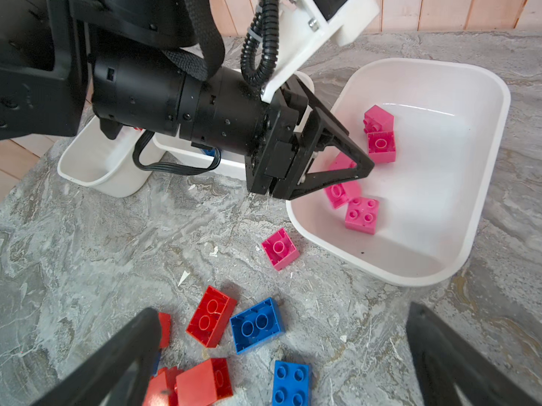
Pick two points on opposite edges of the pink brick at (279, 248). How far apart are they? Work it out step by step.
True size ≈ 3.6 cm
Edges: (271, 236), (289, 263)
Size in the image = √((289 − 271)² + (263 − 236)²) = 32 px
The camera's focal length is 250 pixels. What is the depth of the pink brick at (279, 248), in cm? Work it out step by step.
Distance from the camera = focal length × true size / size in the image = 250 × 3.6 / 32 = 28.1 cm
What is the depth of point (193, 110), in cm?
16.1
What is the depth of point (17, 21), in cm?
12.4
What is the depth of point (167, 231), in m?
0.371
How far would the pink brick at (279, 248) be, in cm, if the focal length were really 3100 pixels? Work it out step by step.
Distance from the camera = focal length × true size / size in the image = 3100 × 3.6 / 32 = 348.8 cm
